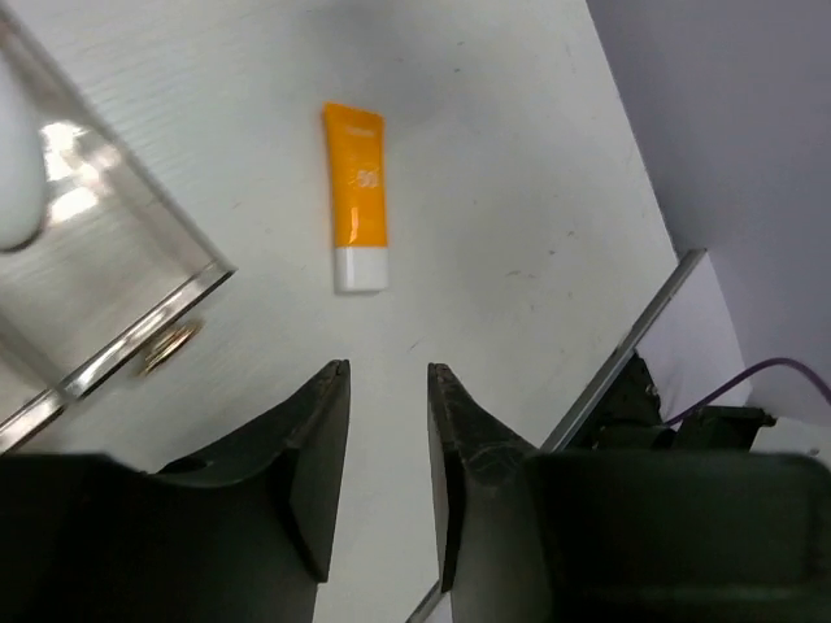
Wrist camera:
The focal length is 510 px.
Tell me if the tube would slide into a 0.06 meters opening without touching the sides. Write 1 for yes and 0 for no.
1

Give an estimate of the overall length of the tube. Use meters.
That's around 0.117 meters.

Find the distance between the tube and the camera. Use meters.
Close to 0.313 meters.

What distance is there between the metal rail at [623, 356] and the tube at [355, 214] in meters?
They're about 0.327 meters apart.

